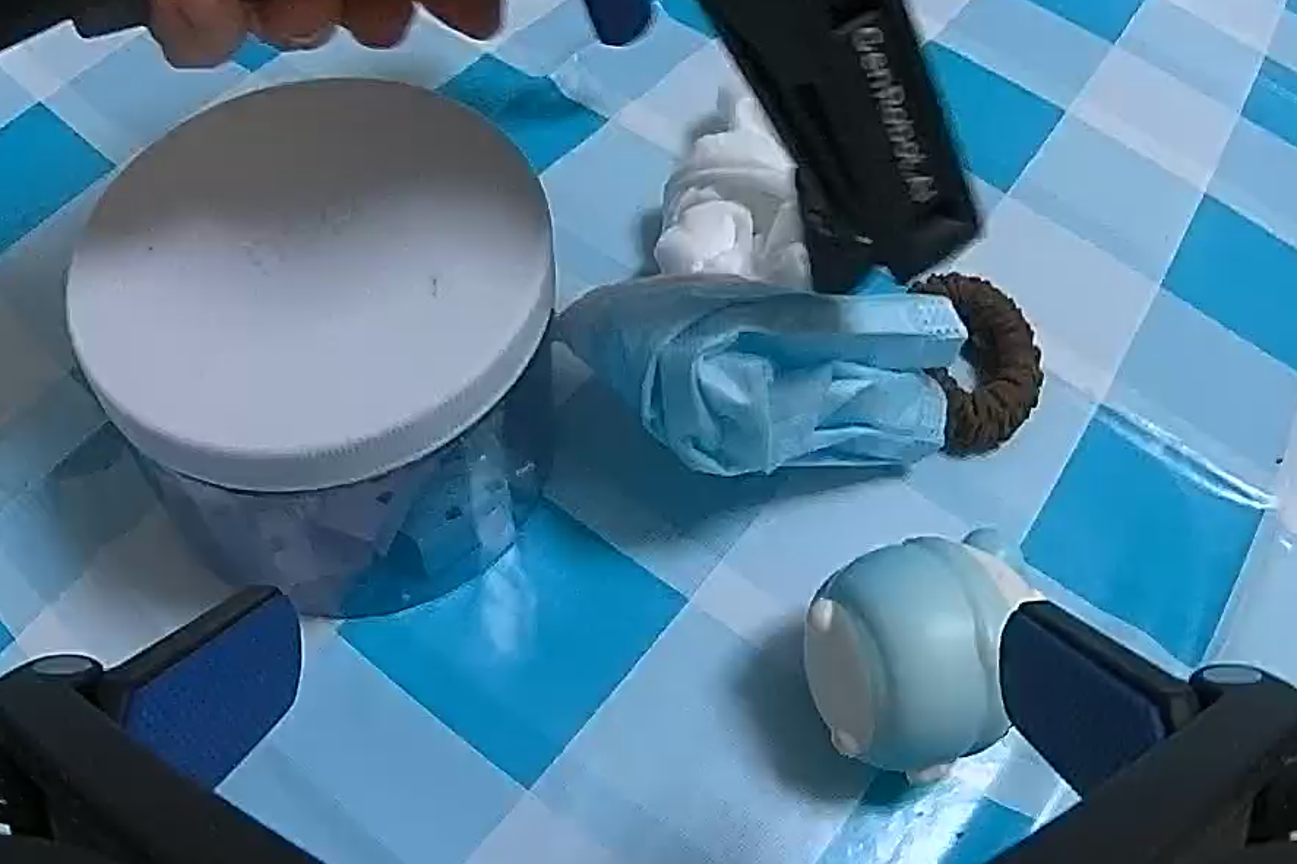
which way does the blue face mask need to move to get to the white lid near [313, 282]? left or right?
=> Left
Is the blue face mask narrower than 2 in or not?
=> Yes
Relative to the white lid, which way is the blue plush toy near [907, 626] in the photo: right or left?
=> Right
